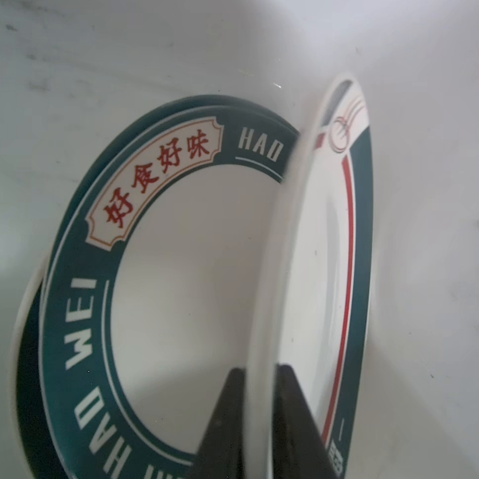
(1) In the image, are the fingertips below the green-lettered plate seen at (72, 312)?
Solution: yes
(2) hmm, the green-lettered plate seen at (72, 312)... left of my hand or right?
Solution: left
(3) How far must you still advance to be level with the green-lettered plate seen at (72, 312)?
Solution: 26 mm
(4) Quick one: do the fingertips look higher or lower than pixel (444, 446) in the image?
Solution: higher
